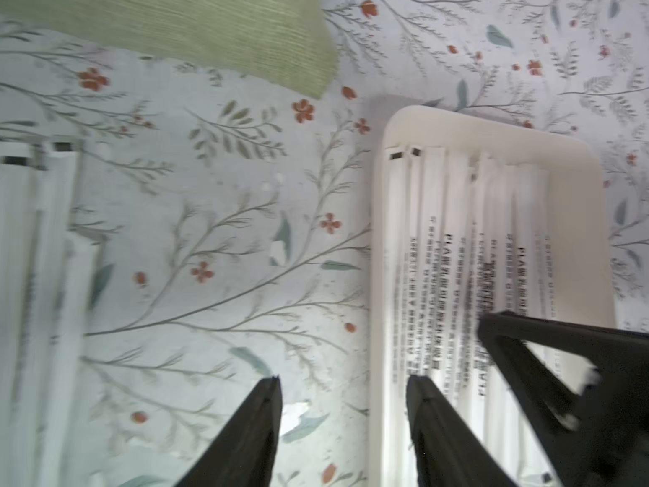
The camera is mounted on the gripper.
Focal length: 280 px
Input: fingers -> the floral-print table cover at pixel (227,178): lateral, vertical, depth?
Output: left by 0.080 meters, up by 0.035 meters, forward by 0.114 meters
Input: does the gripper need to shift right to line up with the green pillow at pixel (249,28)
Return a boolean.
Output: false
Input: Along the approach vector, what's the offset from the TCP to the green pillow?
Output: about 0.088 meters
Input: Find how much the green pillow is above or below the end effector axis, per the wrist camera.
Output: up by 0.108 meters
